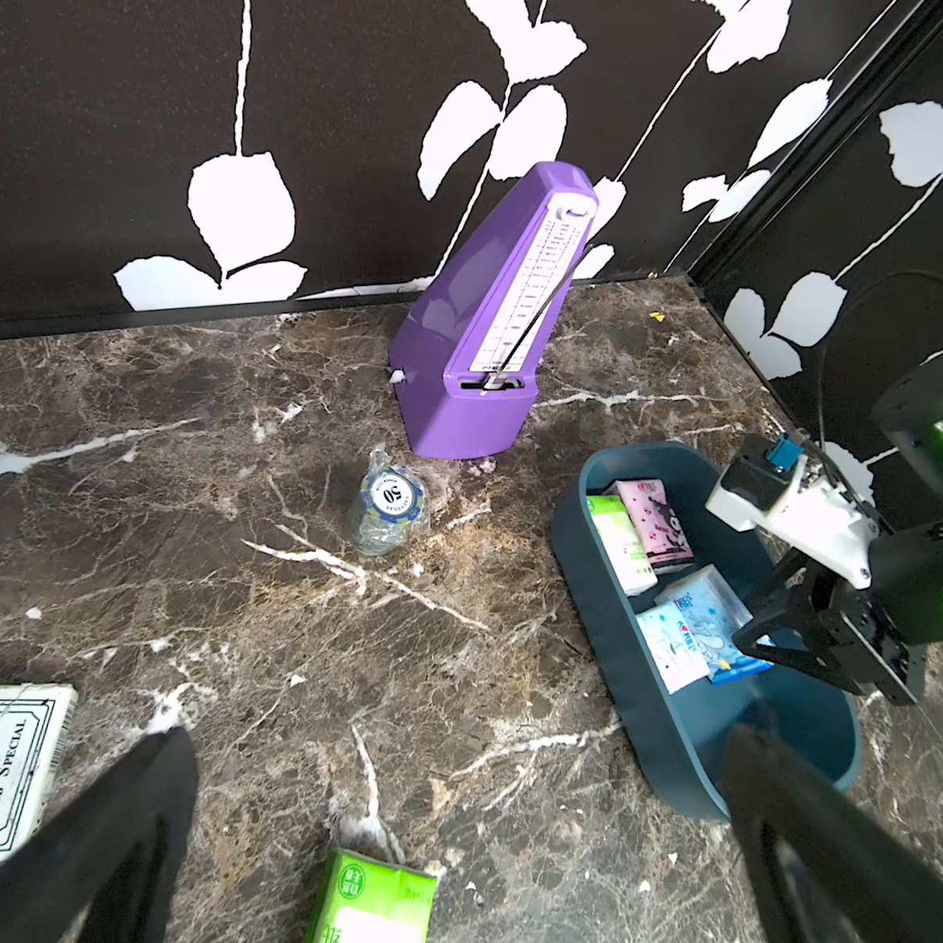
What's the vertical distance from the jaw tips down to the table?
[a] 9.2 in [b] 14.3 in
[a] 9.2 in
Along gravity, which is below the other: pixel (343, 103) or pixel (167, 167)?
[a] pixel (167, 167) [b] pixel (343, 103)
[a] pixel (167, 167)
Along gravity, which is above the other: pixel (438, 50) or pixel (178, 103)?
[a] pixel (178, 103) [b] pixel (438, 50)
[b] pixel (438, 50)
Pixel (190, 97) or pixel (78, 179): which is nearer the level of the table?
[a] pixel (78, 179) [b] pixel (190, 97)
[a] pixel (78, 179)
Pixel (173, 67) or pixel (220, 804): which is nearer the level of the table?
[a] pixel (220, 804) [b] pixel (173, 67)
[a] pixel (220, 804)
